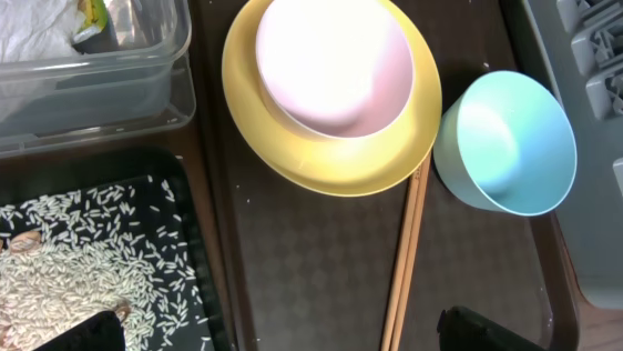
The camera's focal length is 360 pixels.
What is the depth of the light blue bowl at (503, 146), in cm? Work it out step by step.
Real size ≈ 11.7 cm
Opposite edges: (442, 122), (575, 165)
Size in pixels = √((575 - 442)² + (165 - 122)²) = 140 px
Distance = focal length · real size / size in pixels = 360 · 11.7 / 140 = 30.1 cm
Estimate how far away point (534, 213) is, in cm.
27.5
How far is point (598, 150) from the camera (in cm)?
30.4
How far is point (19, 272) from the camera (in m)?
0.225
